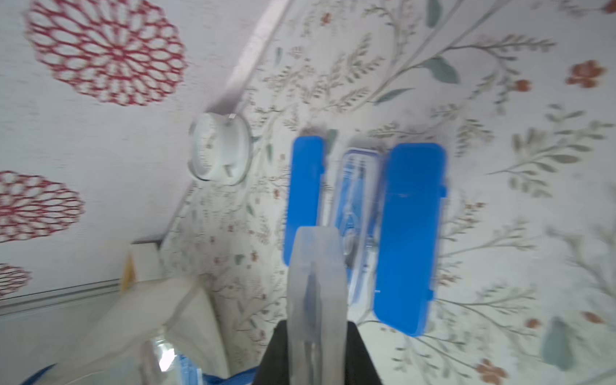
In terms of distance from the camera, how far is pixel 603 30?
0.495 ft

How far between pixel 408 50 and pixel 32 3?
0.43 metres

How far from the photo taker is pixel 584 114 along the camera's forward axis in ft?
0.51

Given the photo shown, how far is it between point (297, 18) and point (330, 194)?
0.786ft

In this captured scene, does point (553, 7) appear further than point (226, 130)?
No

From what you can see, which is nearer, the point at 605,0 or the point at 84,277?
the point at 605,0

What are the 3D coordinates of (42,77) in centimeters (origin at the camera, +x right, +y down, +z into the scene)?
(-36.6, -14.8, 35.5)

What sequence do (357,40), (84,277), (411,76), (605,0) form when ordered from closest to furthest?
(605,0) → (411,76) → (357,40) → (84,277)

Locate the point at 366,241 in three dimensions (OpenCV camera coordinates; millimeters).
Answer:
(62, 48, 254)

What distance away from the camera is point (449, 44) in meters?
0.21

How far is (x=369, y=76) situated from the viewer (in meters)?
0.27

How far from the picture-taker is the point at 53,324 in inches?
27.73

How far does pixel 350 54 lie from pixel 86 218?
0.65m

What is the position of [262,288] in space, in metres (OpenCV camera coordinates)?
(-0.070, 0.140, 0.382)

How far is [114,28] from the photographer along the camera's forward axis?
34.8cm

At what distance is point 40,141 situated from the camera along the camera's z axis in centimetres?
41.3

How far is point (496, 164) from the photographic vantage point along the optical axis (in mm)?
186

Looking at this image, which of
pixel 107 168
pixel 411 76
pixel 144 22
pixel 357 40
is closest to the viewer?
pixel 411 76

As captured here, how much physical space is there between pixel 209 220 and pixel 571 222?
1.708 ft

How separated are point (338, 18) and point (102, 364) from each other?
46.8cm

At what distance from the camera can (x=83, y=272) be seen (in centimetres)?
72.1

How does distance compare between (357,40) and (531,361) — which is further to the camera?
(357,40)

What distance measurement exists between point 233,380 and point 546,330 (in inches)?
11.85
